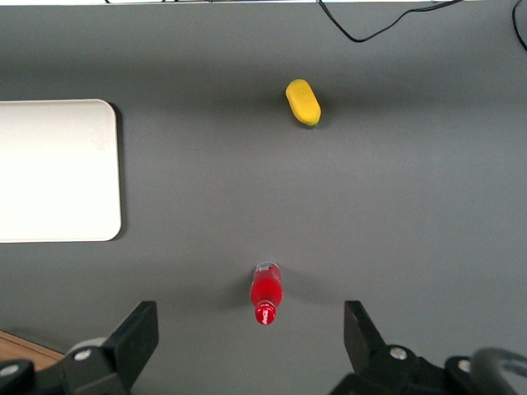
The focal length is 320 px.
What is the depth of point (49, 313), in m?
0.624
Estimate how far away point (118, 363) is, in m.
0.106
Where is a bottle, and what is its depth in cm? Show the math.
Pixel: (266, 288)
Edge pixels: (250, 293), (282, 293)
Size in the image = 282 − 250 = 32 px
Actual size ≈ 4.9 cm
Distance from the camera = focal length × actual size ÷ size in the image = 320 × 4.9 ÷ 32 = 49.0 cm
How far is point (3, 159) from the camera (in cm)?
60.2
